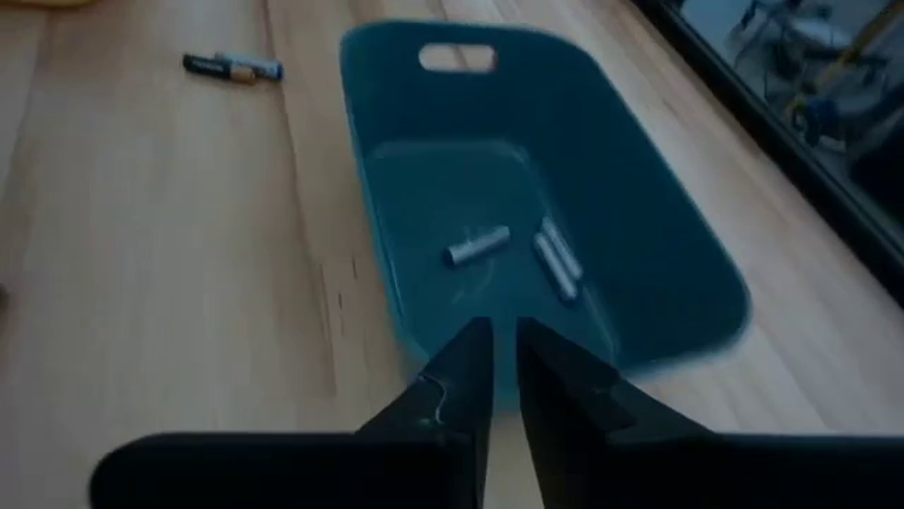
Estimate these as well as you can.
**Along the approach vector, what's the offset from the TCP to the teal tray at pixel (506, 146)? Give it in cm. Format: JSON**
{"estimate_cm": 22.3}

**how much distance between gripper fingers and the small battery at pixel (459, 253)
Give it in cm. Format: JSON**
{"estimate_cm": 14.4}

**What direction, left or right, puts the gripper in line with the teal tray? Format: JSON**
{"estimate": "right"}

